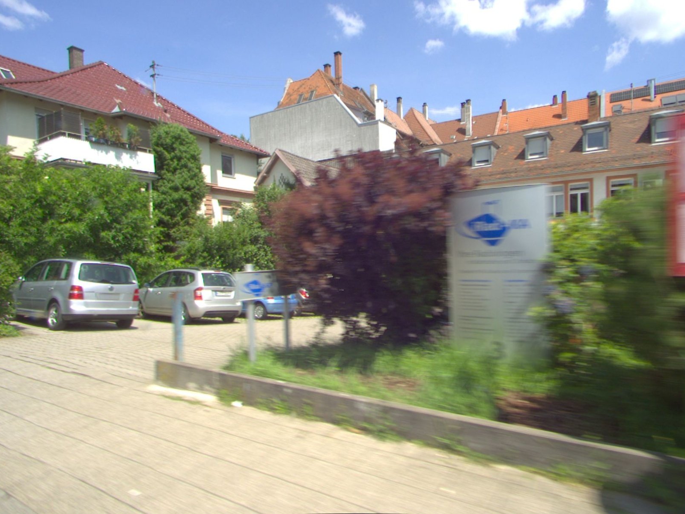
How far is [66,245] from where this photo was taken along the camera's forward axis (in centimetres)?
1323

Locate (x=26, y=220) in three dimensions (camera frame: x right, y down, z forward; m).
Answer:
(-9.12, -1.00, 12.47)

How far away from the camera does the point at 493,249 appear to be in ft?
14.3

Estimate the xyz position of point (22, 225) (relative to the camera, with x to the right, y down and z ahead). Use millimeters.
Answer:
(-9258, -864, 12493)

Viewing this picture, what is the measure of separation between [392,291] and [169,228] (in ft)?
51.0

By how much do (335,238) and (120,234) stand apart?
11.5 m

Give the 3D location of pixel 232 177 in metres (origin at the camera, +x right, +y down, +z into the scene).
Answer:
(-6.42, -4.49, 24.93)

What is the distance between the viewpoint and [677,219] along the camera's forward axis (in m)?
2.35

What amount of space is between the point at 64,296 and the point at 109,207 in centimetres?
495

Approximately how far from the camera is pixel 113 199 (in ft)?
45.1

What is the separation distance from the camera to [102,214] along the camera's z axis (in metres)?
13.2

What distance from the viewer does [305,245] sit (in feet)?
16.4

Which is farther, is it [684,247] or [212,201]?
[212,201]

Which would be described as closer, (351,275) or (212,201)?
(351,275)

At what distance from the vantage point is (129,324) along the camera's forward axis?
1090 cm

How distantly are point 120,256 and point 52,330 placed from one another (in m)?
5.06

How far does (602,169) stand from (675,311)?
21680mm

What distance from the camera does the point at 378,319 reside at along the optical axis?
17.8ft

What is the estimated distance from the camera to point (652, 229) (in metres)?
2.37

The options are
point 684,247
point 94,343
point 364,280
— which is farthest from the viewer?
point 94,343

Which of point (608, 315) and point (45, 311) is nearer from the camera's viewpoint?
point (608, 315)

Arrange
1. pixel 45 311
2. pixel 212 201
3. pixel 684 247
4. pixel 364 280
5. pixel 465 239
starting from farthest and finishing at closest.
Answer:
pixel 212 201 → pixel 45 311 → pixel 364 280 → pixel 465 239 → pixel 684 247

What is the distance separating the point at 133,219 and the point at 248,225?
6.77m
